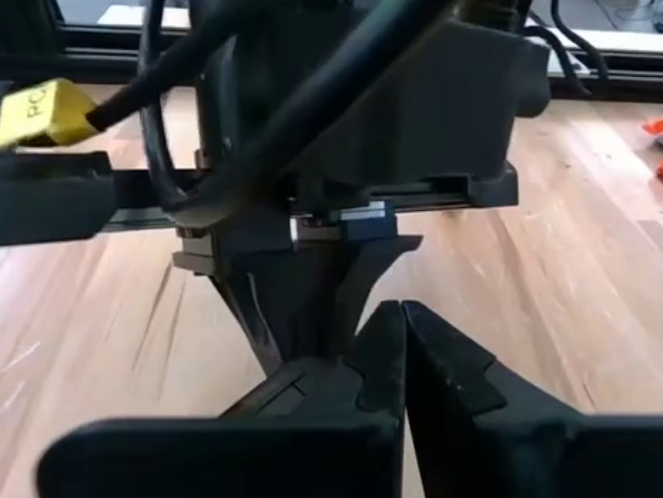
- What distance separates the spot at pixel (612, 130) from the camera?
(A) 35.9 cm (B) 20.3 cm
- (A) 35.9 cm
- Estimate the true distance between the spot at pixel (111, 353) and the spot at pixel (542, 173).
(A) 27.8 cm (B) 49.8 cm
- (A) 27.8 cm
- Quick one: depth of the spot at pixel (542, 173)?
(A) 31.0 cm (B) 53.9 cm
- (A) 31.0 cm
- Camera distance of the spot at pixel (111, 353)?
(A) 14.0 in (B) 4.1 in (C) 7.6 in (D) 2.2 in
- (C) 7.6 in
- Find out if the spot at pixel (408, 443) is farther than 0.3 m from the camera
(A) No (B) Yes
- (A) No
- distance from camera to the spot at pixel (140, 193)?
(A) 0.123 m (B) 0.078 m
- (A) 0.123 m
